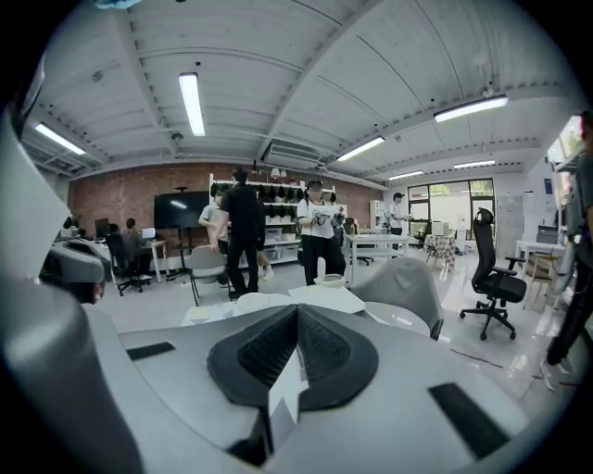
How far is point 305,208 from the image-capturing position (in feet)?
5.144

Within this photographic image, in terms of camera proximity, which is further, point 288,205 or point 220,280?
point 288,205

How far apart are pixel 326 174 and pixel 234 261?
366.3cm

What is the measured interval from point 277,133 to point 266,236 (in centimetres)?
224.6

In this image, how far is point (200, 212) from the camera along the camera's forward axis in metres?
2.481

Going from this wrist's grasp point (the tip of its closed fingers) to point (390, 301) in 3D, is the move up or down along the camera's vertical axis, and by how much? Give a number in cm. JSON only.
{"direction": "down", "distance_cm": 31.8}

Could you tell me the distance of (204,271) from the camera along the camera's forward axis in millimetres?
1559

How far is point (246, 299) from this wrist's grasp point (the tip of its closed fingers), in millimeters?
410

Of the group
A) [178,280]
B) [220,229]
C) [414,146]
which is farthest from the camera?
[414,146]

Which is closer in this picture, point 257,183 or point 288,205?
point 257,183

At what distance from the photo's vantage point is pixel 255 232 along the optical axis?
1.751 meters

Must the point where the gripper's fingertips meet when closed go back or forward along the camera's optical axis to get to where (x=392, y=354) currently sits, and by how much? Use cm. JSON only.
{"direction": "back", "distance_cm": 5.3}

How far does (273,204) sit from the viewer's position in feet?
9.941

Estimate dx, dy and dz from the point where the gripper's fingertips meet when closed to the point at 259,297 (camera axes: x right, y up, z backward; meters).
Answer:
(-0.127, -0.163, -0.353)

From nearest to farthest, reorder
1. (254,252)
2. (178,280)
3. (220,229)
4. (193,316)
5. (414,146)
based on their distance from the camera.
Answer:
(193,316)
(220,229)
(254,252)
(178,280)
(414,146)

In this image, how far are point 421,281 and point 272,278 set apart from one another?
2.325 m

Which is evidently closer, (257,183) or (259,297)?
(259,297)

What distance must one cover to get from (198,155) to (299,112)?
8.056 ft

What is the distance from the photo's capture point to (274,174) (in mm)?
2987

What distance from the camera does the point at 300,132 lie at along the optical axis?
2595 mm

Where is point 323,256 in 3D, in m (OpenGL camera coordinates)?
(0.292, -0.238, -1.569)

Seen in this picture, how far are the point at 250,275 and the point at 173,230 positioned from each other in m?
2.262

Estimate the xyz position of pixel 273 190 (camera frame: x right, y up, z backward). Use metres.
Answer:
(-0.543, 1.026, -3.030)

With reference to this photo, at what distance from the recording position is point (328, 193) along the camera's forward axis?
3681 millimetres

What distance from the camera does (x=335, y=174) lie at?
4.115 meters

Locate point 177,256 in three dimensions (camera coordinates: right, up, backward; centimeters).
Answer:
(-270.3, -46.9, -256.3)

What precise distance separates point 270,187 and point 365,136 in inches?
96.94
